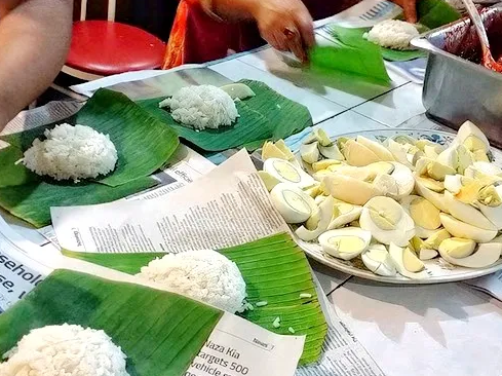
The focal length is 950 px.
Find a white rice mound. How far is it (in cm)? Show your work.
Position in the image: (200, 277)
Edges: (150, 262), (245, 292)
Span in the image = sqrt((245 - 150)^2 + (292 - 262)^2) = 100 px
Actual span ≈ 11.2 cm
Depth = focal length * actual span / span in the image = 950 * 11.2 / 100 = 106.4 cm
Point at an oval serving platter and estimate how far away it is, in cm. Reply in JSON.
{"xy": [437, 263], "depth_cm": 118.0}
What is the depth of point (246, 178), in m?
1.261
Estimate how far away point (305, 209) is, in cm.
120.3
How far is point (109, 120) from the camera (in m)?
1.402
